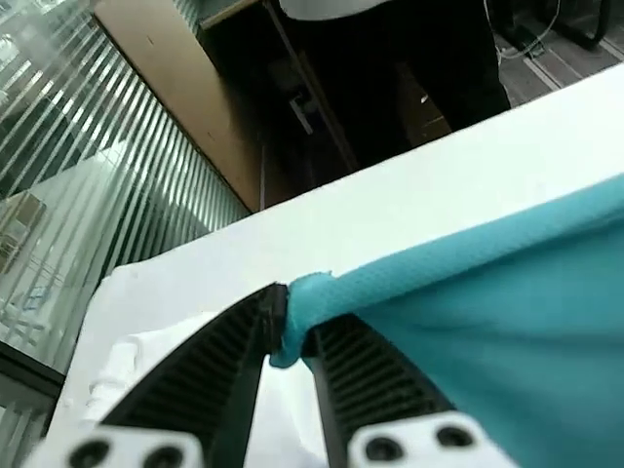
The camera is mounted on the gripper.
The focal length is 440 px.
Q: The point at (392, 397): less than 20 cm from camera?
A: yes
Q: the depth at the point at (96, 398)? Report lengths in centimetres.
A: roughly 33.9 cm
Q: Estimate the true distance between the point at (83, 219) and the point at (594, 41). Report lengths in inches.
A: roughly 74.7 in
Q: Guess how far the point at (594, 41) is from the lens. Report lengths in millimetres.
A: roughly 1695 mm
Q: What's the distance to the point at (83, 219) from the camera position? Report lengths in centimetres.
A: roughly 75.2 cm
